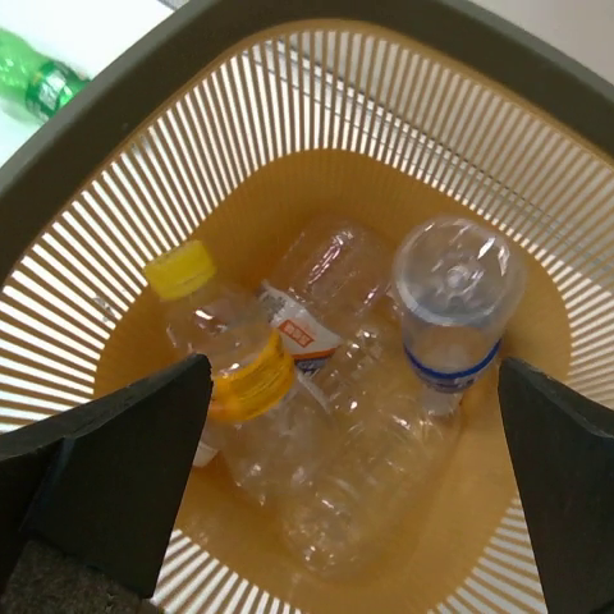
| TCP lateral offset to the bin located at (81, 154) | left: 0.101 metres |
| fingertips to the bin located at (81, 154) along approach axis | 0.077 metres |
